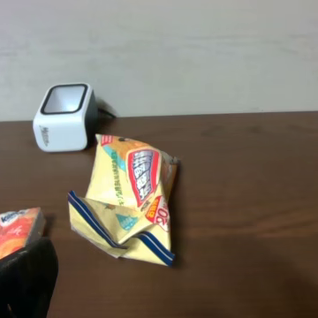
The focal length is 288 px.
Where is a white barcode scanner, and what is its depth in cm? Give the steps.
Position in the image: (64, 117)
Edge pixels: (34, 119), (97, 116)
Apparent size = sqrt((97 - 34)**2 + (119 - 116)**2) = 63 px
Actual size ~ 10.9 cm
Distance = focal length * actual size / apparent size = 288 * 10.9 / 63 = 49.8 cm
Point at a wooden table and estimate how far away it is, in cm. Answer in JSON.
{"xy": [289, 177], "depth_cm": 40.8}
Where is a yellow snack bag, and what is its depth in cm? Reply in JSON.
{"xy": [125, 199], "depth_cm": 32.9}
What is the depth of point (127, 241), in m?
0.274
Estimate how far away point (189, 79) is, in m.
0.579
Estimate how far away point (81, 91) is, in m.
0.520
